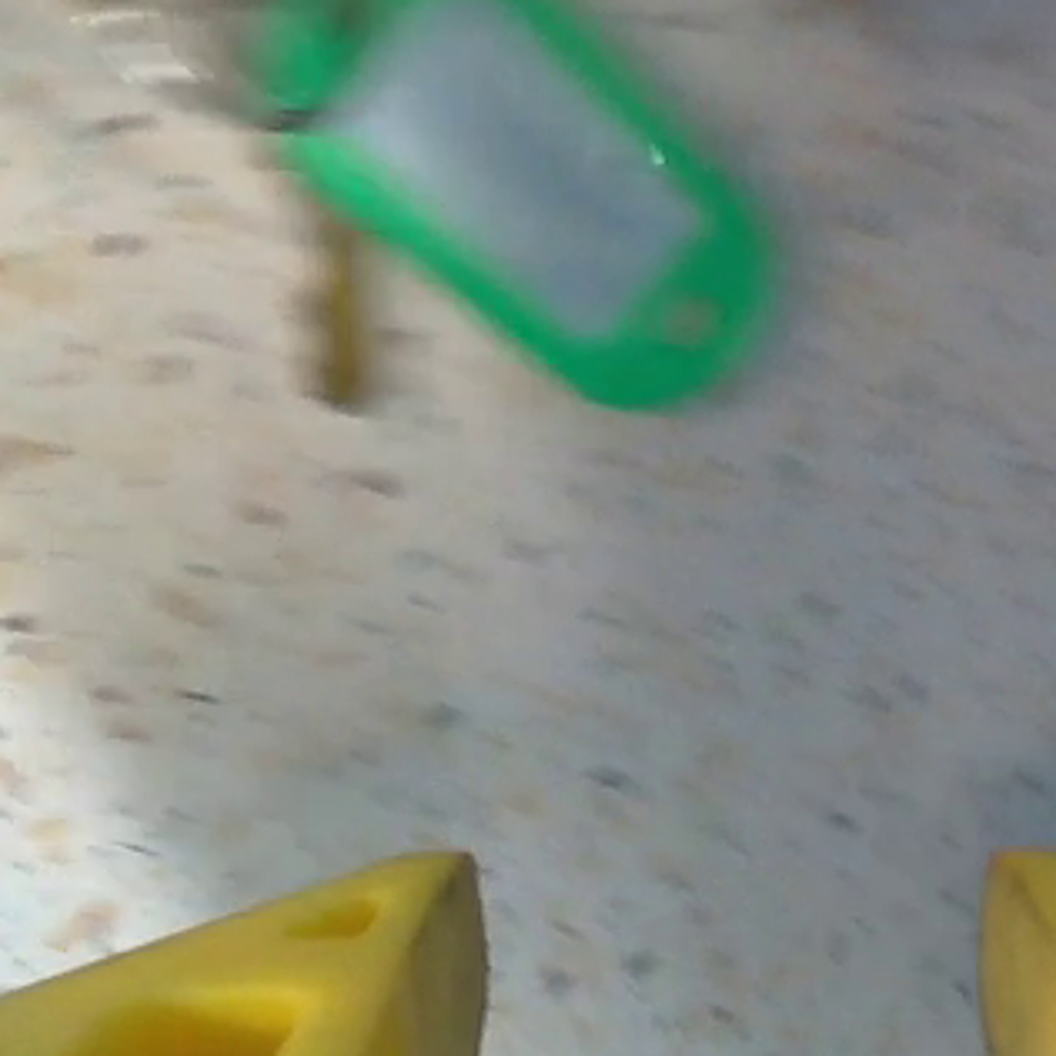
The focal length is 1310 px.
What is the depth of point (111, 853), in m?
0.108
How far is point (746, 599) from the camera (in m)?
0.132
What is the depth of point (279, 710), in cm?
11.1
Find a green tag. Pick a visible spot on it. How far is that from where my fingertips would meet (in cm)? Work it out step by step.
Where the fingertips would meet: at (733, 917), depth ≈ 9.3 cm
Green tag: at (466, 118), depth ≈ 9.8 cm
Forward = object depth − fingertip depth = 9.8 − 9.3 = 0.5 cm
Right of the fingertips ≈ -2.0 cm
Down from the fingertips ≈ -5.8 cm
Straight-line distance = √(forward² + right² + down²) = √(0.5² + (-2.0)² + (-5.8)²) = 6.2 cm
